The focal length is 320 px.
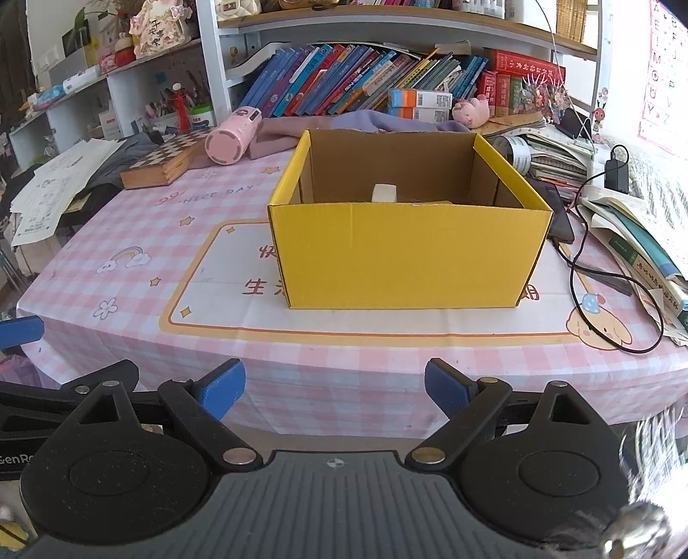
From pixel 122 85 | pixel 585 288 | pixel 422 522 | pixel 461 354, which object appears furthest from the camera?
pixel 122 85

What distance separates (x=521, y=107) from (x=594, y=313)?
0.585 meters

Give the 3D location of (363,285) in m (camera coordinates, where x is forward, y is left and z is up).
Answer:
(0.293, -0.028, 0.002)

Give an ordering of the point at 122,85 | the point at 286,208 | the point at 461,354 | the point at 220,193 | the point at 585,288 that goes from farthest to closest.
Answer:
the point at 122,85 > the point at 220,193 > the point at 585,288 > the point at 461,354 > the point at 286,208

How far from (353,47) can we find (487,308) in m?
0.685

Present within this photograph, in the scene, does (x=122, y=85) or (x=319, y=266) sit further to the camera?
(x=122, y=85)

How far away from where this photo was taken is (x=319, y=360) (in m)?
0.279

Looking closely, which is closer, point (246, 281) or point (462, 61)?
point (246, 281)

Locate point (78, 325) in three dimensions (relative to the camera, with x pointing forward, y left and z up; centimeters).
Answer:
(32.0, 33.2, -5.0)

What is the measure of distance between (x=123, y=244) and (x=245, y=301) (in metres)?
0.285

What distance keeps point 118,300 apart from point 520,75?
979 millimetres

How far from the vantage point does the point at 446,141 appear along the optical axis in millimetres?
388

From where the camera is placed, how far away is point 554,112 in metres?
0.562

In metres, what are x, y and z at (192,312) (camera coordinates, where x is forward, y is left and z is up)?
(0.329, 0.155, -0.028)

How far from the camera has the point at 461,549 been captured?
33 millimetres

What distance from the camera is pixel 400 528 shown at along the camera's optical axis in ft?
0.124

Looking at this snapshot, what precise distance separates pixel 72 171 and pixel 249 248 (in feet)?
2.467

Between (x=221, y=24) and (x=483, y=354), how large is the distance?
835mm

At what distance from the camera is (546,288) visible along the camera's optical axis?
0.322 meters

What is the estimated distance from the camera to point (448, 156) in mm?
402

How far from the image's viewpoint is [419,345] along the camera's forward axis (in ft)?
0.928

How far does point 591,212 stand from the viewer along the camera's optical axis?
416 mm

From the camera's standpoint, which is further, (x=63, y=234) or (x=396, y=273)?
(x=63, y=234)
